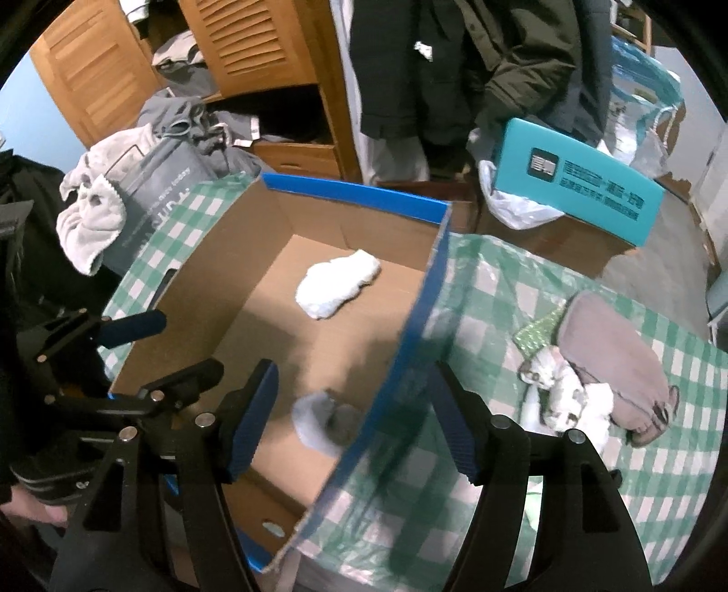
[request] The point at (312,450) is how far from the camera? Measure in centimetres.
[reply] Close to 24.1 centimetres.
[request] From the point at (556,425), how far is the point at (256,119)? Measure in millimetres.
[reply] Just about 1106 millimetres.
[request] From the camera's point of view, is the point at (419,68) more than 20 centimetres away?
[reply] yes
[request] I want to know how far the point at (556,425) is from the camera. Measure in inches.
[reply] 7.3 inches from the camera.
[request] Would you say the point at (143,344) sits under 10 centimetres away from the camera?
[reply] no
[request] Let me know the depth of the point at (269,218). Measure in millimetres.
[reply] Roughly 335 millimetres.
